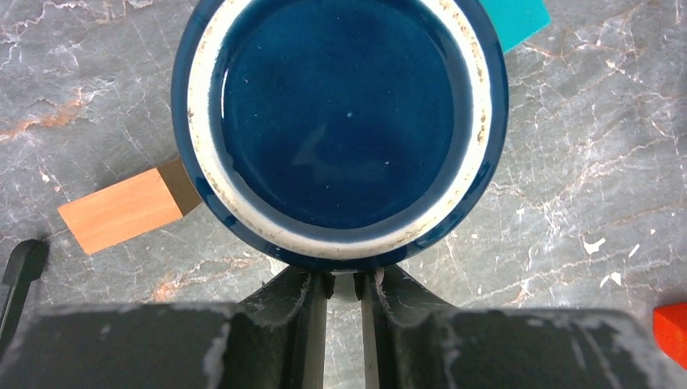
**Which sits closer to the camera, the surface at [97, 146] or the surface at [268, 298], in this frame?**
The surface at [268, 298] is nearer.

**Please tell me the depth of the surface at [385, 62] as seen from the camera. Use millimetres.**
It's about 80 millimeters away.

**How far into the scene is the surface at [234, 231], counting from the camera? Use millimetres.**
I'd say 89 millimeters.

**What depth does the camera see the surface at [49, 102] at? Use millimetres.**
It's roughly 162 millimeters from the lens.

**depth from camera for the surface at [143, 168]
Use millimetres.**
Somewhere near 171 millimeters.

